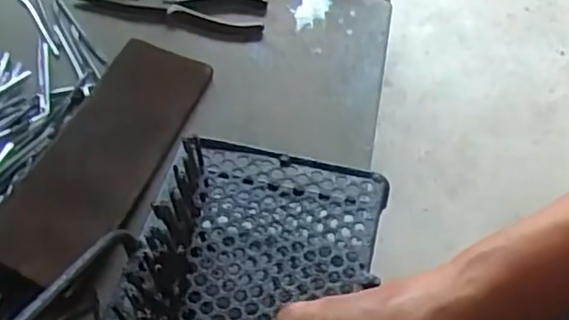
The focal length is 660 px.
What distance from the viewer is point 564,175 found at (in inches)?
47.18

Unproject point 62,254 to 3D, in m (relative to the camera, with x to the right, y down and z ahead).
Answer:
(-0.160, 0.069, 0.485)

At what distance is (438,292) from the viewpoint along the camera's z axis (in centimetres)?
29.2

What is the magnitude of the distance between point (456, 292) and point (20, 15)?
538 millimetres

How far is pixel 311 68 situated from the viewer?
2.088 ft

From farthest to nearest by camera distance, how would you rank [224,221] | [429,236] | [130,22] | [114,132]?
1. [429,236]
2. [130,22]
3. [114,132]
4. [224,221]

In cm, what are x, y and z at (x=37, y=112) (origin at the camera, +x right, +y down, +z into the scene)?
(-21.3, -4.1, 58.2)

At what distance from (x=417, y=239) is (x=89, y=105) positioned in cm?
70.7

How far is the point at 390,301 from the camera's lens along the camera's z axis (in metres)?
0.295

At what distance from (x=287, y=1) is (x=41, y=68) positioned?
25.0 centimetres

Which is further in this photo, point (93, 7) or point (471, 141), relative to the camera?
point (471, 141)

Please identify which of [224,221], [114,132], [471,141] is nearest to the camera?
[224,221]

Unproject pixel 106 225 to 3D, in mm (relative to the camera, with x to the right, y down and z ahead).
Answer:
(-136, 50, 513)

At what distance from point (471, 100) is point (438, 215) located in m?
0.277

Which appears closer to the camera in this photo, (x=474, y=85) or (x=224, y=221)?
(x=224, y=221)

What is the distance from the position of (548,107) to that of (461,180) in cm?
26.2

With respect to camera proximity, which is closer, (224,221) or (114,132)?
(224,221)

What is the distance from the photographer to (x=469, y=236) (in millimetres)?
1123

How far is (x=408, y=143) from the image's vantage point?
4.125 feet

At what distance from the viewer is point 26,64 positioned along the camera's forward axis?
62.0 cm

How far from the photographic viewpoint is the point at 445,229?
3.731 feet

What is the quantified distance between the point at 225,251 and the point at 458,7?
122.5 cm

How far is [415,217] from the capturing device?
3.817 ft
